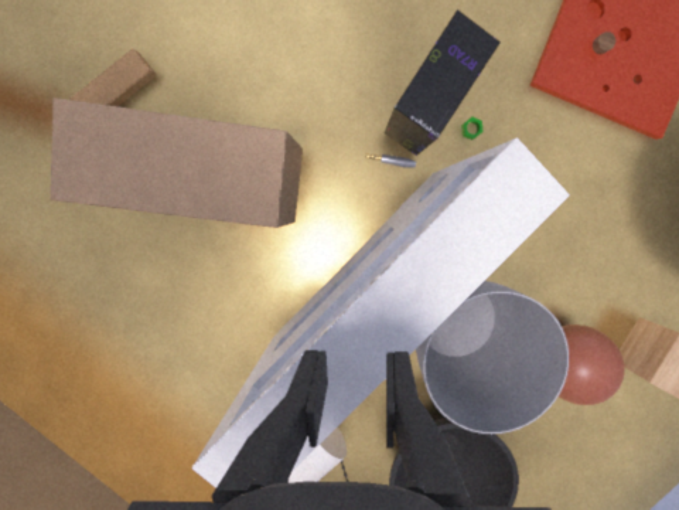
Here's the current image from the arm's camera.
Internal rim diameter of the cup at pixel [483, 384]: 9 centimetres
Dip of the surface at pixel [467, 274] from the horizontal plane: 0 deg
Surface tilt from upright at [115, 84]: 90 deg
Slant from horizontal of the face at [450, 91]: 0 deg
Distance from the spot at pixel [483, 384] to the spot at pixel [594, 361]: 9 centimetres
